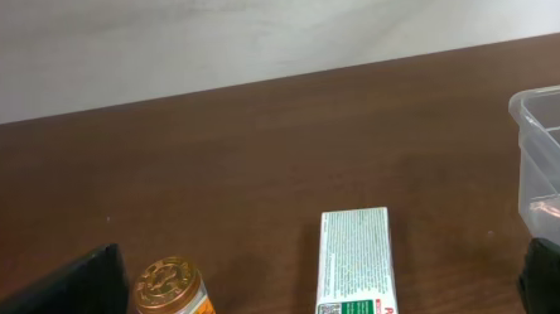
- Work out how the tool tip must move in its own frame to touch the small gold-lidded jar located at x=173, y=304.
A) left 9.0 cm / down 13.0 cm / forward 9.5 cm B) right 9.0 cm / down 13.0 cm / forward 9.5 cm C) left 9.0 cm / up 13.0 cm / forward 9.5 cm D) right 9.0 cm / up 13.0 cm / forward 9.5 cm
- A)
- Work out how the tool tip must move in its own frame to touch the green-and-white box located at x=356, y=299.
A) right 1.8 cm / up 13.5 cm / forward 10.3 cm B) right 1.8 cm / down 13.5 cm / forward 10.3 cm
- B)
